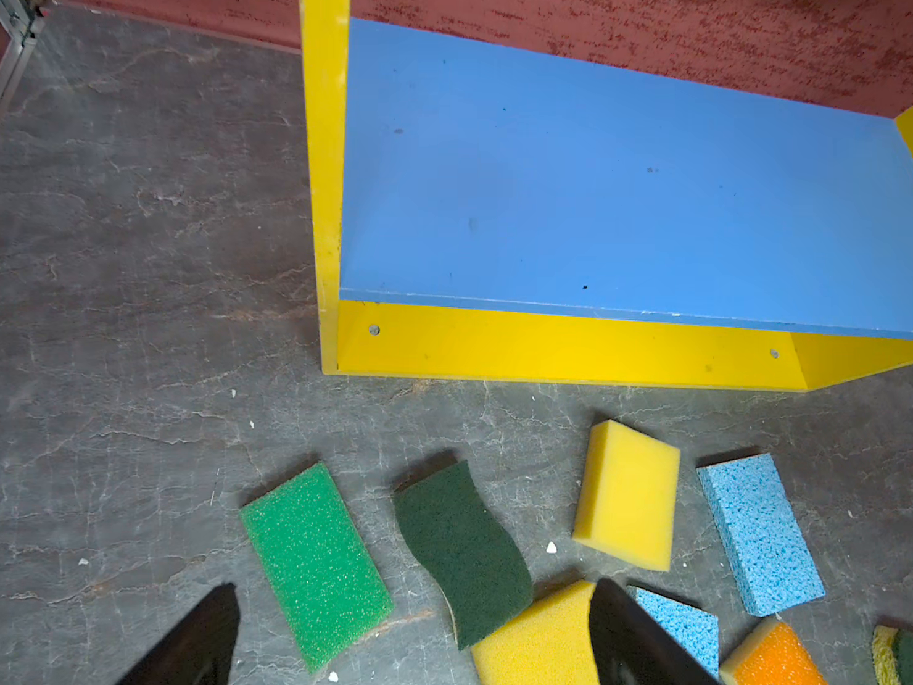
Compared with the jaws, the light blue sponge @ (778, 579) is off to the right.
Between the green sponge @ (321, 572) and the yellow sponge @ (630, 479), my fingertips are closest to the green sponge.
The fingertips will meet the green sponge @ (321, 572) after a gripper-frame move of 6.5 cm to the left, 16.6 cm down and 13.9 cm forward.
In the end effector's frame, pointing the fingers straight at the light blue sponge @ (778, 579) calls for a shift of 32.0 cm to the right and 23.2 cm down.
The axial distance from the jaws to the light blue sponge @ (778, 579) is 18.4 cm.
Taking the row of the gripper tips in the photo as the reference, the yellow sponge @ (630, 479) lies above it.
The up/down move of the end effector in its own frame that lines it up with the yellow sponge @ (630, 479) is 14.9 cm down.
